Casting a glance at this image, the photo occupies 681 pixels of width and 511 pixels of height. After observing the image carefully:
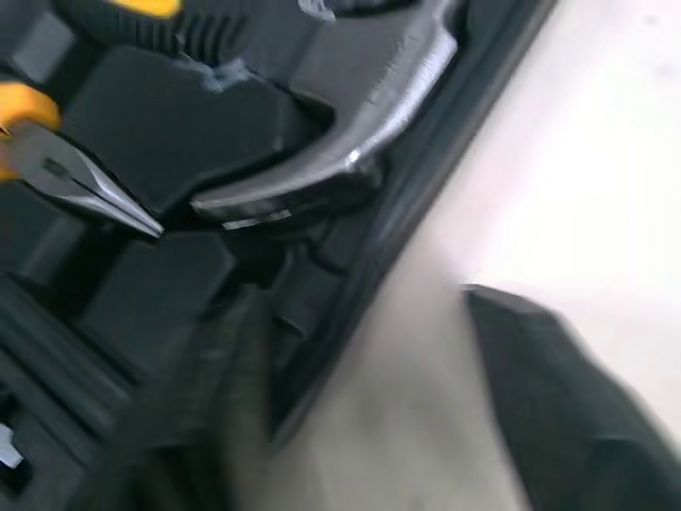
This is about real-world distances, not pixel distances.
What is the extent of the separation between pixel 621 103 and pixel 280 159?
0.089 meters

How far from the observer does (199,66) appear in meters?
0.117

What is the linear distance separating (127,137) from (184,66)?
1.03 inches

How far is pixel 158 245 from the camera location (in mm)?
109

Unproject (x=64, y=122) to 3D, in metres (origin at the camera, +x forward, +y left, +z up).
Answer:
(0.126, 0.084, 0.040)

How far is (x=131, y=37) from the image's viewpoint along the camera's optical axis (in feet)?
0.420

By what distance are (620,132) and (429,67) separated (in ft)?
0.175

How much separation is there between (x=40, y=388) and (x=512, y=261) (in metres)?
0.123

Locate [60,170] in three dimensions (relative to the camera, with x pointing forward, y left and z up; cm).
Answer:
(12.0, 8.2, 2.5)

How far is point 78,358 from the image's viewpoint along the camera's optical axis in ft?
0.342

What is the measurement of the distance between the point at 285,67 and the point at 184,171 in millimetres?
38

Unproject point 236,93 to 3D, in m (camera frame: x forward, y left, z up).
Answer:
(0.111, 0.028, 0.043)

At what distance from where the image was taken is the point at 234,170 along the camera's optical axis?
104mm

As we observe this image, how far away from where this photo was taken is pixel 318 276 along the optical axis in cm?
9.6

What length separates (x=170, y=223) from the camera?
0.109 m

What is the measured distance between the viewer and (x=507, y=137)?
0.111 meters

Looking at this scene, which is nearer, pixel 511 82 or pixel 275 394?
pixel 275 394

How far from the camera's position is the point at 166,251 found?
0.109m

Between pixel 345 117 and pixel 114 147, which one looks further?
pixel 114 147

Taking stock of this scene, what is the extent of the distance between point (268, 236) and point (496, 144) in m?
0.065
